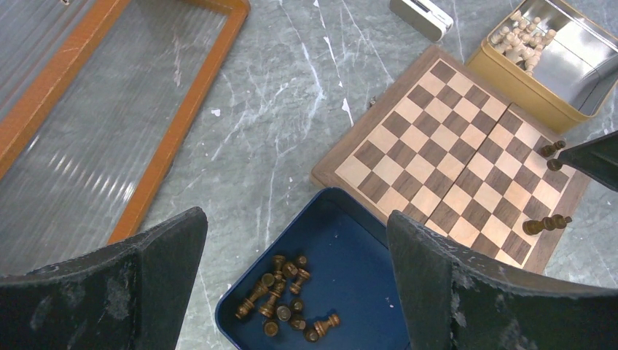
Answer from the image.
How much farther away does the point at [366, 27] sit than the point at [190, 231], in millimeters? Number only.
372
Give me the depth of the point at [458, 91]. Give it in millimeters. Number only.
447
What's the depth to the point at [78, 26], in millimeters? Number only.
256
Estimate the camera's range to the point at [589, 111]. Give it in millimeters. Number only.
449
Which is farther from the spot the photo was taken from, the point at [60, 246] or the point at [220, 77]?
point at [220, 77]
